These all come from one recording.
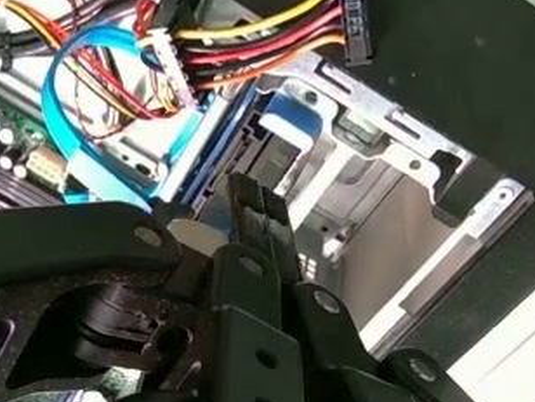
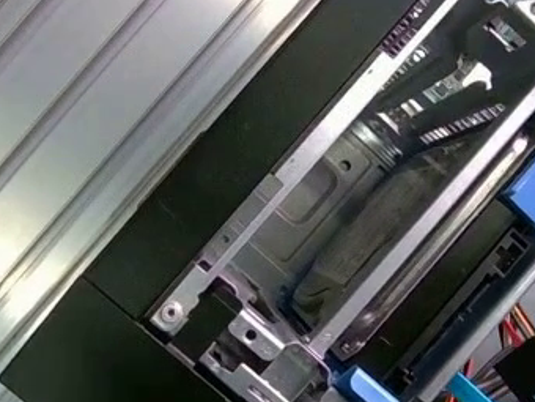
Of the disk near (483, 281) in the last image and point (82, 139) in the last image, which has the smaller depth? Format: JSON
{"estimate": "disk near (483, 281) in the last image"}
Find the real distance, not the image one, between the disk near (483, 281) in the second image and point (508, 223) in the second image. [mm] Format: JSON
{"estimate_mm": 19}
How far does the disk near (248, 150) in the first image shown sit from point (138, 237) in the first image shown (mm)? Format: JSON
{"estimate_mm": 108}
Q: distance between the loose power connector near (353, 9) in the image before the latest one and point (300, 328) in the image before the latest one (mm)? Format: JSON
{"estimate_mm": 76}
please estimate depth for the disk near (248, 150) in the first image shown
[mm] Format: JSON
{"estimate_mm": 218}
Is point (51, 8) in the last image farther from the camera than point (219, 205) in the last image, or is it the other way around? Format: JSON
{"estimate": "point (51, 8) in the last image"}
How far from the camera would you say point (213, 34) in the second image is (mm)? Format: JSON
{"estimate_mm": 343}
